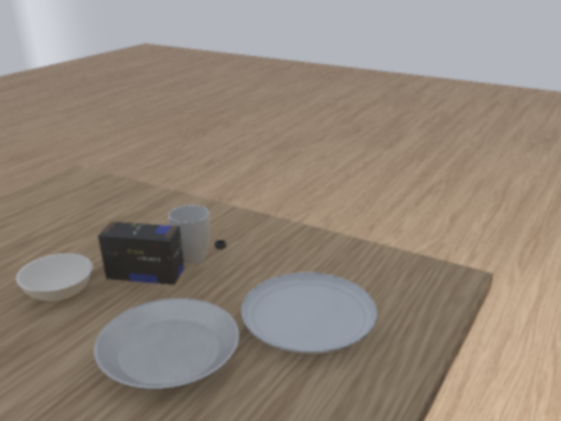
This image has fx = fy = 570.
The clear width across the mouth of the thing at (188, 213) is 5.4 centimeters.
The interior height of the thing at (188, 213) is 6.6 centimeters.
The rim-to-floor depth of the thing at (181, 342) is 1.6 centimeters.
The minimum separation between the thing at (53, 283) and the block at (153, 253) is 1.4 centimeters.
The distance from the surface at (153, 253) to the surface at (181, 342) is 14.7 centimeters.
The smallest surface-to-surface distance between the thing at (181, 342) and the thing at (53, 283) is 8.4 centimeters.
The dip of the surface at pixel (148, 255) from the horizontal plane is 90 degrees.
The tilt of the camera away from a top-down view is 65 degrees.
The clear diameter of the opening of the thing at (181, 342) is 15.1 centimeters.
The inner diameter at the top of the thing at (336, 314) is 16.0 centimeters.
